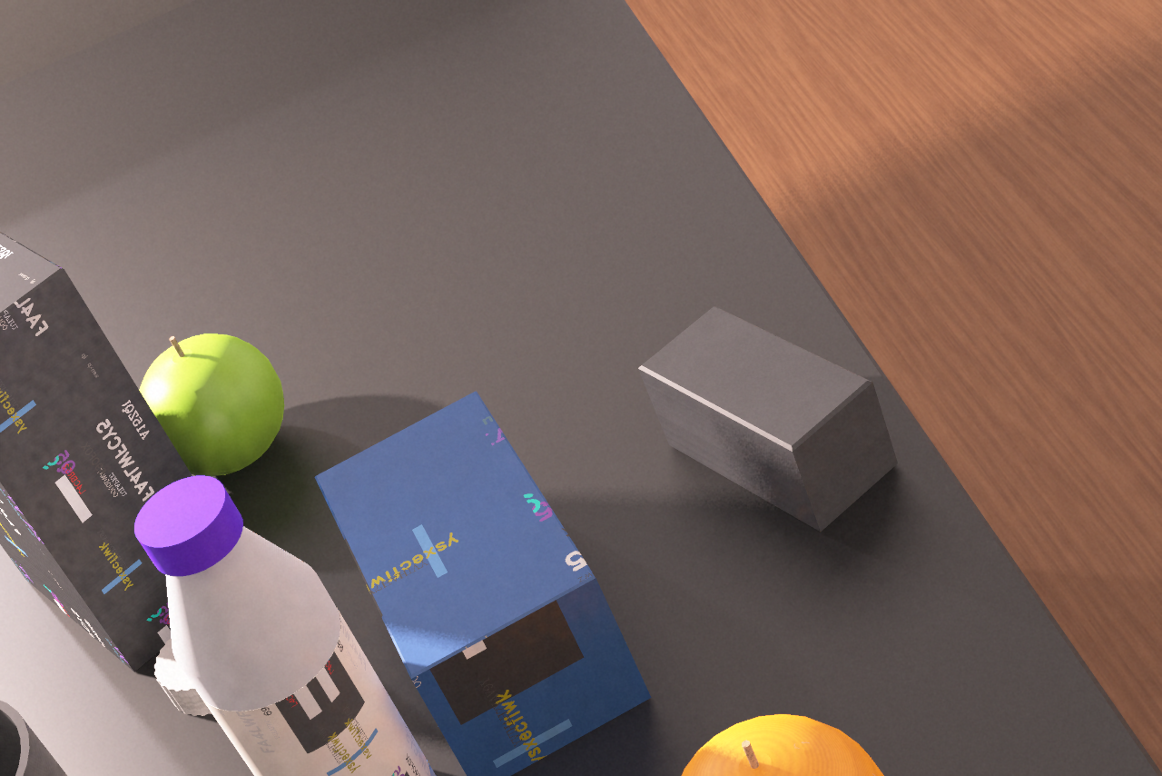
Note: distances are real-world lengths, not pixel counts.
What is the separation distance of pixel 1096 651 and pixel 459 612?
38.26 inches

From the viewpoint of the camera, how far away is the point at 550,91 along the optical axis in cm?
103.5

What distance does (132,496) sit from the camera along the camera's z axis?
76.8 cm

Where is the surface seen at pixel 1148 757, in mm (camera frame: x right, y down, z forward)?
(177, 115, 613)

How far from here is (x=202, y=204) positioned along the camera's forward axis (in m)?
1.064

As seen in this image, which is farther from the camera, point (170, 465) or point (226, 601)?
point (170, 465)

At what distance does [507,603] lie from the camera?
0.660 m

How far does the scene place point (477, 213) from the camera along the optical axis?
969 millimetres

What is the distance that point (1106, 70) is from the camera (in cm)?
208.6

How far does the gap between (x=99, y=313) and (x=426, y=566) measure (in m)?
0.393

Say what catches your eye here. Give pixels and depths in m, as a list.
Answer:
- box (482, 591): 0.669 m

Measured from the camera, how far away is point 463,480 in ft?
2.348

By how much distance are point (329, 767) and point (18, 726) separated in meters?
0.108

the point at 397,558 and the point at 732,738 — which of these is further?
the point at 397,558

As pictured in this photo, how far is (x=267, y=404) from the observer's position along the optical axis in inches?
33.51

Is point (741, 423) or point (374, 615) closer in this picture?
point (741, 423)

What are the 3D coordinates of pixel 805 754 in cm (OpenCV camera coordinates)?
(6.6, 10.7, 57.6)

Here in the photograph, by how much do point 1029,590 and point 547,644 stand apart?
16.7 cm
